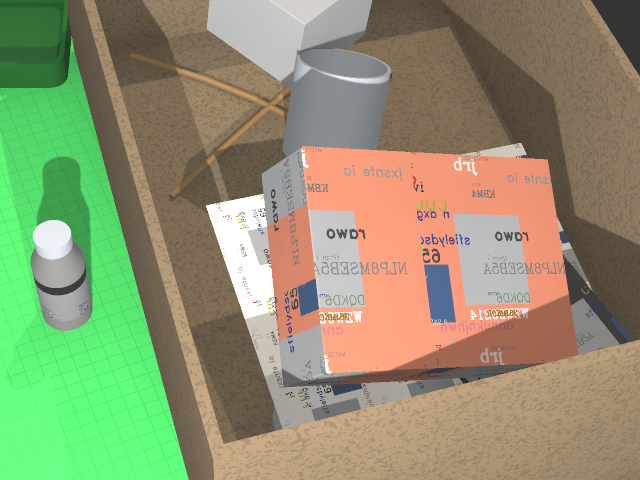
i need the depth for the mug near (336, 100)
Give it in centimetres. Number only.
99.6

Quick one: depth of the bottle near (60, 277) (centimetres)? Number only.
99.3

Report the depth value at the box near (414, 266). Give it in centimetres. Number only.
85.3

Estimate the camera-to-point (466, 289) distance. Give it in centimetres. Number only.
86.9

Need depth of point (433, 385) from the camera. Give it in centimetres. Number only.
97.1

